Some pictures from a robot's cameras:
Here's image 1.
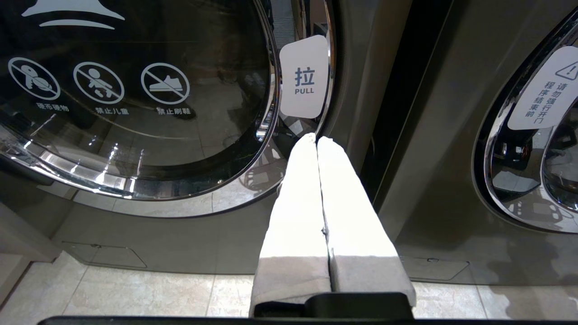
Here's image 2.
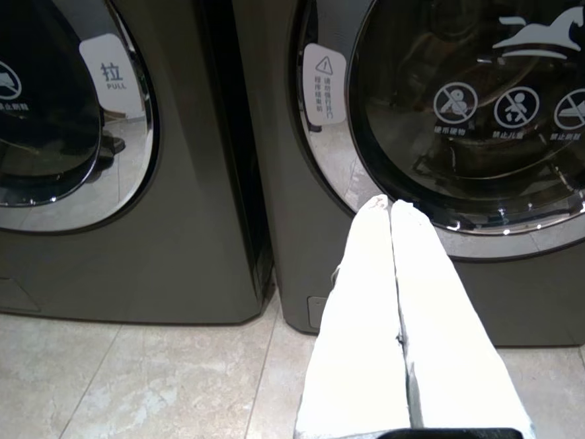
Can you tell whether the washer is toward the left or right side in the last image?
right
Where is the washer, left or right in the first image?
left
